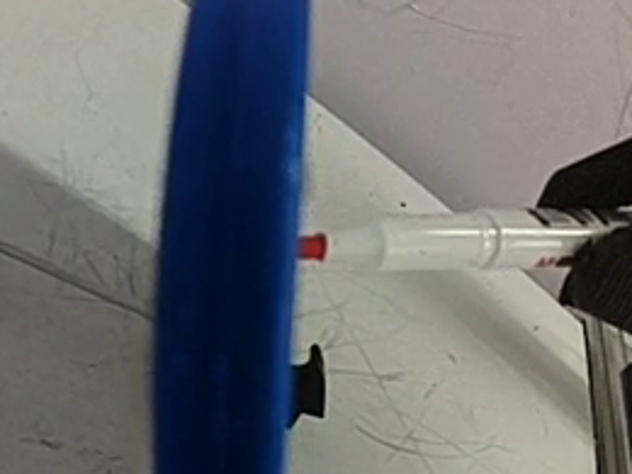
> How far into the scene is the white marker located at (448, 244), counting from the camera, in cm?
12.9 centimetres
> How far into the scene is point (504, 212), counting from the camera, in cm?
13.7 centimetres
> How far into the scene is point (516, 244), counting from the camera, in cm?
13.4 centimetres
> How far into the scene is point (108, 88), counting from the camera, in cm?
48.5 centimetres
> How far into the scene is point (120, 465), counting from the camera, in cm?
27.6 centimetres
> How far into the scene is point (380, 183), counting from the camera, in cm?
63.5 centimetres
